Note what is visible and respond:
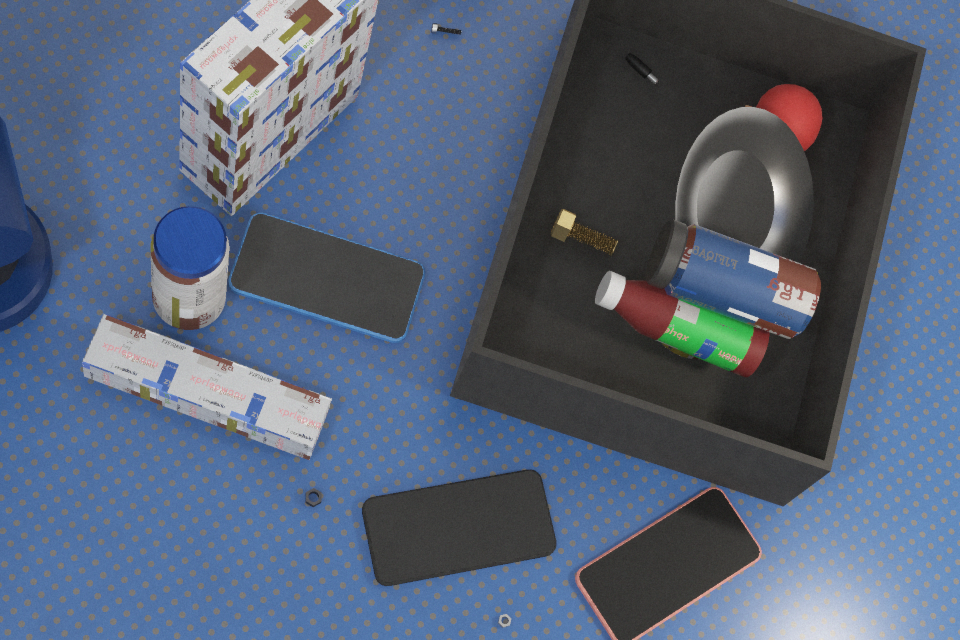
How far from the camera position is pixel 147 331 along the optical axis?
1.461 meters

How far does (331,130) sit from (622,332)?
1.020 feet

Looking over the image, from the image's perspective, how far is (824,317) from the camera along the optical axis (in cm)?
158.8

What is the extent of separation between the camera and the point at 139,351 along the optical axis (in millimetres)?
1455

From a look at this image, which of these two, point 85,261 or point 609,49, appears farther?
point 609,49

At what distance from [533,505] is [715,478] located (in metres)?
0.158

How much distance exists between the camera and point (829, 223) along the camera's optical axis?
5.361 ft

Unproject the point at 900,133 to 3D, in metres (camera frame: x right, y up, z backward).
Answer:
(0.359, 0.159, -1.541)

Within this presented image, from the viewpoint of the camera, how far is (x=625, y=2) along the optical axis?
5.347ft

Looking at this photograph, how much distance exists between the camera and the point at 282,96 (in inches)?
55.84

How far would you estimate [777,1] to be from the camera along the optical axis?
5.135ft

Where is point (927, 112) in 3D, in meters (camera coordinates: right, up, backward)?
(0.419, 0.194, -1.692)

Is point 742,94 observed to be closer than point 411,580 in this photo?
No

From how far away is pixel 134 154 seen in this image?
1.553 m

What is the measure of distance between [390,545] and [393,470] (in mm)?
66

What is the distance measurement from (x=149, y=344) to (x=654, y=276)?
41.1 cm

